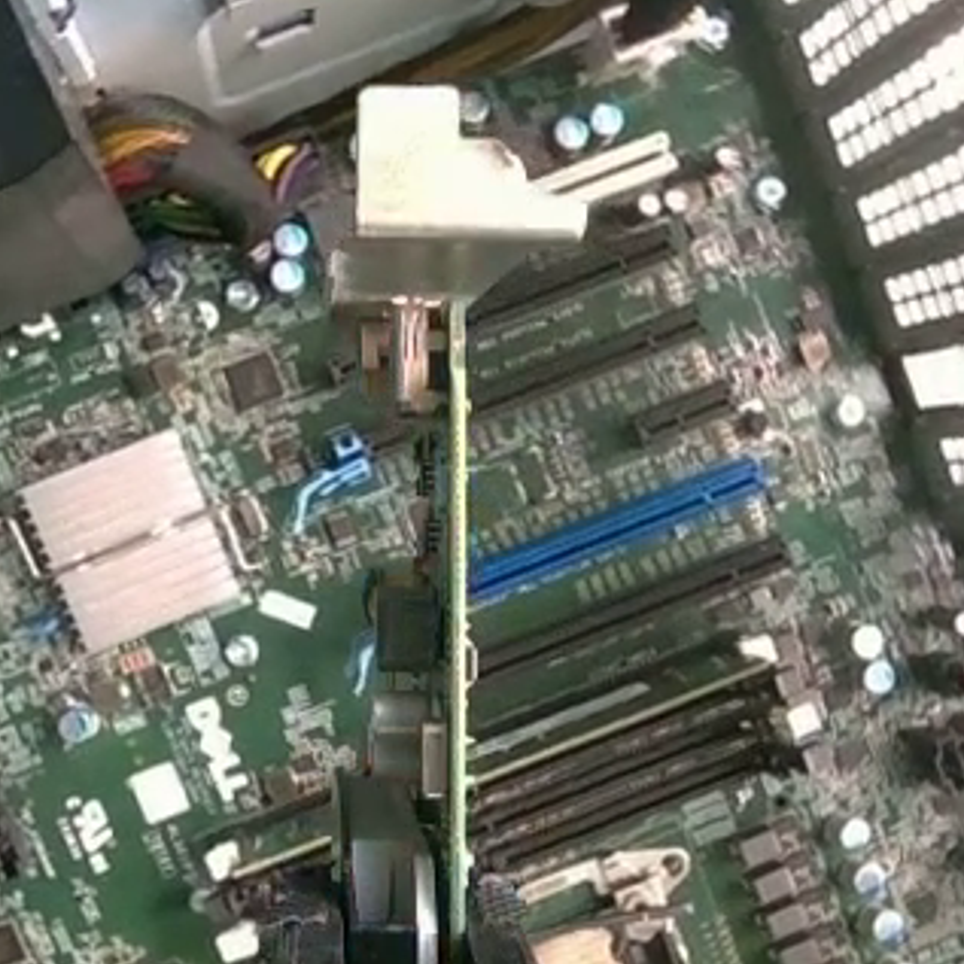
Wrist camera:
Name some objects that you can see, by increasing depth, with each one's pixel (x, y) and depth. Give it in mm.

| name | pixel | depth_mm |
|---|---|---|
| multicolored wire bundle | [174, 168] | 227 |
| multicolored wire bundle | [293, 171] | 265 |
| silver heatsink | [129, 536] | 292 |

